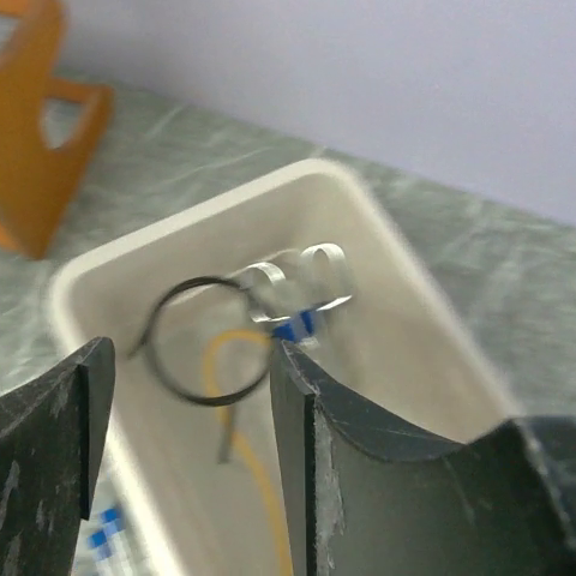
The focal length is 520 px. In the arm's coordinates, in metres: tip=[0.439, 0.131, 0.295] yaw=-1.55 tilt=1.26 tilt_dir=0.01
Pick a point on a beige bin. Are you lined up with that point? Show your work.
Beige bin: at (409, 360)
Where the gripper would land if lowered vertically: (194, 447)
Gap right in the picture ≈ 0.147 m
Gap up in the picture ≈ 0.049 m
Picture right, in the arm's axes = (cos(yaw), sin(yaw)) = (cos(-1.55), sin(-1.55)) = (0.021, -1.000)
Picture up, in the arm's axes = (-sin(yaw), cos(yaw)) = (1.000, 0.021)
Move = gap right × picture right + gap up × picture up = 0.147 × (0.021, -1.000) + 0.049 × (1.000, 0.021) = (0.052, -0.146) m
Target = tip + move = (0.439, 0.131) + (0.052, -0.146) = (0.491, -0.015) m
Distance to move = √(0.052² + (-0.146)²) = 0.155 m
Lined up (within 0.02 m)? 0.155 ≥ 0.02, so no
